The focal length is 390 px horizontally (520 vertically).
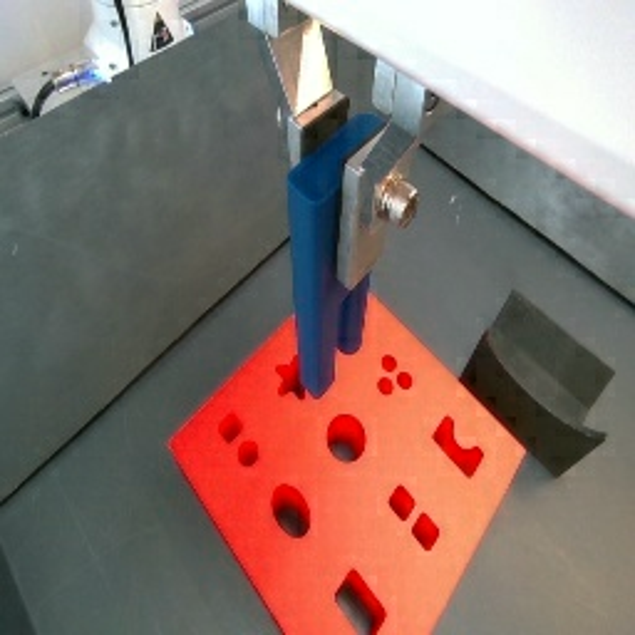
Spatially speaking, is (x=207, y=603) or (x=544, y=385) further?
(x=544, y=385)

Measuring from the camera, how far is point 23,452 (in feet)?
1.19

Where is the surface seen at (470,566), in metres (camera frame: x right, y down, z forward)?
(0.146, 0.169, 0.351)

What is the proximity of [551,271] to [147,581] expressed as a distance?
543mm

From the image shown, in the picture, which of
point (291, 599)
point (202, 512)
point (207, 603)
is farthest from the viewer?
point (202, 512)

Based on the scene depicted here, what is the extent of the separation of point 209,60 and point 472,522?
446 millimetres

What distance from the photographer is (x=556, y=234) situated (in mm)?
525

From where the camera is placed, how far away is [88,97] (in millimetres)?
375

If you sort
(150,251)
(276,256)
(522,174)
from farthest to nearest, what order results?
(522,174)
(276,256)
(150,251)

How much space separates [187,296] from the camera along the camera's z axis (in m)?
0.44

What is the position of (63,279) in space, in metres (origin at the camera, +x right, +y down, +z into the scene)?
(-0.238, -0.030, 0.371)

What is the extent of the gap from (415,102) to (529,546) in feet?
1.23

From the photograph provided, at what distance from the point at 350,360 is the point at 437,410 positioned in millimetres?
89

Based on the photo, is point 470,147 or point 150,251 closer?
point 150,251

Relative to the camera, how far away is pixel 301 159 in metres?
0.13

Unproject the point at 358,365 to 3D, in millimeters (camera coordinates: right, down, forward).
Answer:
(48, 34, 383)

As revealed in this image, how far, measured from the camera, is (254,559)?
30.3cm

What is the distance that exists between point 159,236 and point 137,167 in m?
0.06

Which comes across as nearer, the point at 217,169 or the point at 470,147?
the point at 217,169

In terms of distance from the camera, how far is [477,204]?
22.25 inches

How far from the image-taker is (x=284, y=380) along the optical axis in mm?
390

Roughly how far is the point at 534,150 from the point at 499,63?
1.3 cm

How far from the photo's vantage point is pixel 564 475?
0.39 metres
